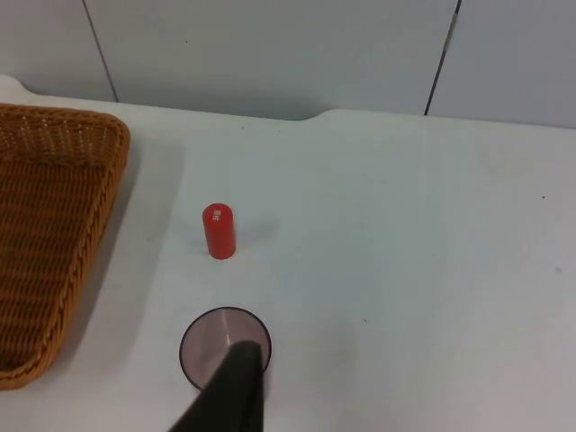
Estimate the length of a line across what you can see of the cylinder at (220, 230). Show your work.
Real size ≈ 3.0 cm
Edge pixels: (205, 233), (235, 229)
Apparent size = √((235 - 205)² + (233 - 229)²) = 30 px
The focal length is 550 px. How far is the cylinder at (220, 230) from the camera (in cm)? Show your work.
Distance from the camera = focal length × real size / apparent size = 550 × 3.0 / 30 = 55.0 cm
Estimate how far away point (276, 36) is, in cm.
61.9
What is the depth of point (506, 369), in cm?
50.4
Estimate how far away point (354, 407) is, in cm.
48.4
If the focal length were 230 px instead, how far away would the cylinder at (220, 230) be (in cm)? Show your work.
Distance from the camera = focal length × real size / apparent size = 230 × 3.0 / 30 = 23.0 cm
